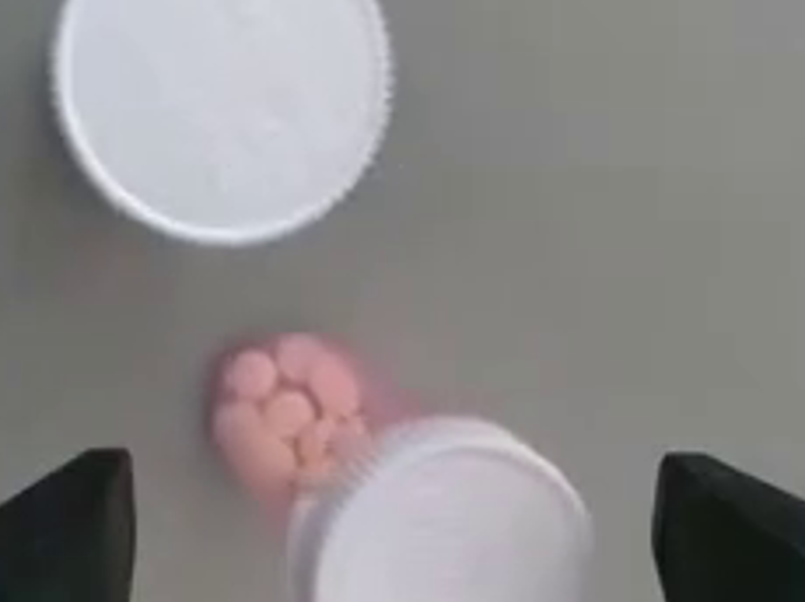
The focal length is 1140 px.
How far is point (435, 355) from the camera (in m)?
0.166
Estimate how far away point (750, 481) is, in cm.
9.7
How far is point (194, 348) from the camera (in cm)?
15.6
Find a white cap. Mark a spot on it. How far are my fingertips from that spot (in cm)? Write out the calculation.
Where the fingertips would meet: at (402, 500), depth ~ 11.0 cm
White cap: at (222, 33), depth ~ 8.3 cm
Ahead = object depth - fingertip depth = 8.3 - 11.0 = -2.7 cm
Right of the fingertips ~ -1.6 cm
Down from the fingertips ~ -3.9 cm
Total distance = sqrt(ahead**2 + right**2 + down**2) = sqrt((-2.7)**2 + (-1.6)**2 + (-3.9)**2) = 5.0 cm
